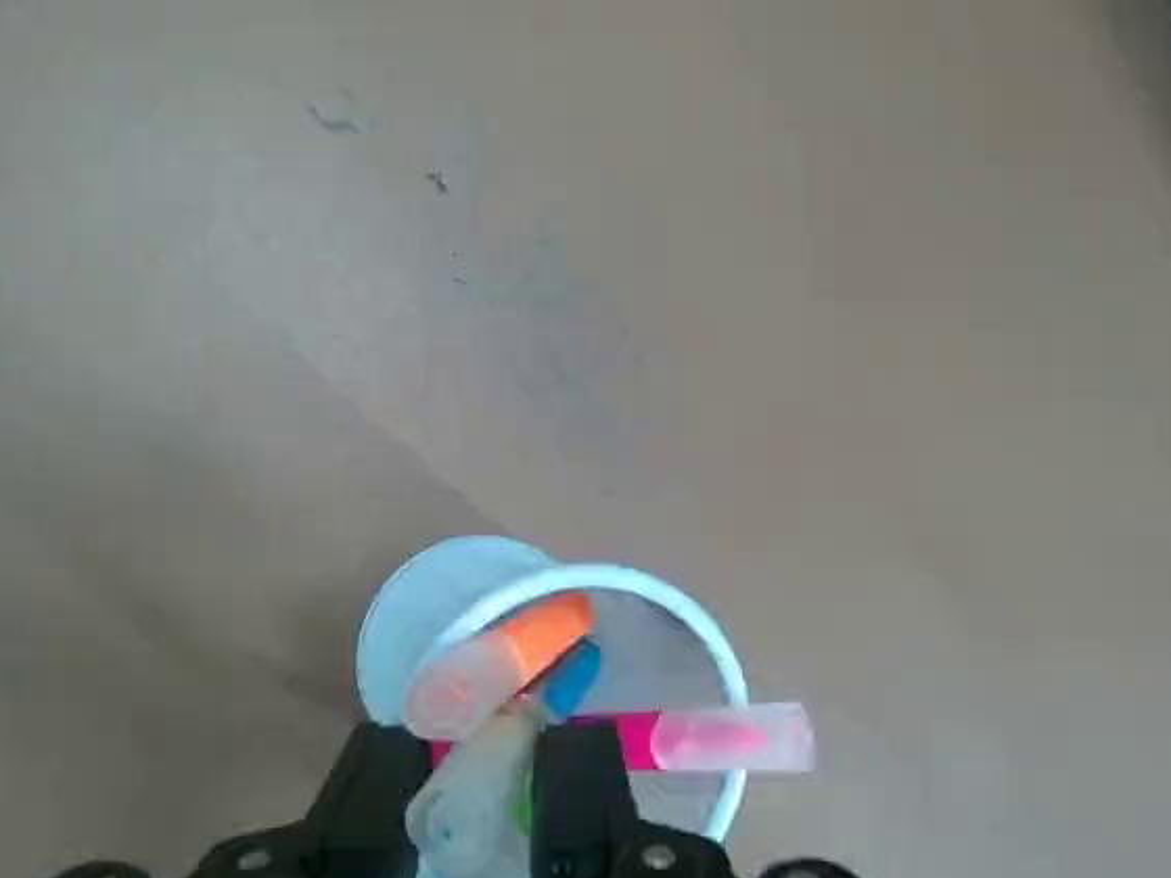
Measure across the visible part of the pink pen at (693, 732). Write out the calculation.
Actual size ≈ 1.4 cm
Endpoints: (693, 709), (693, 770)
Size in the image = 770 − 709 = 61 px
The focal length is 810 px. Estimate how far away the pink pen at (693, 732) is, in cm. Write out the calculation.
Depth = focal length × actual size ÷ size in the image = 810 × 1.4 ÷ 61 = 18.6 cm
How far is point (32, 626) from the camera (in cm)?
22.7
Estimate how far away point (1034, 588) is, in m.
0.351
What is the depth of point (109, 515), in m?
0.231
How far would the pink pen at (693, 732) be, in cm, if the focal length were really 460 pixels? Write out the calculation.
Depth = focal length × actual size ÷ size in the image = 460 × 1.4 ÷ 61 = 10.6 cm
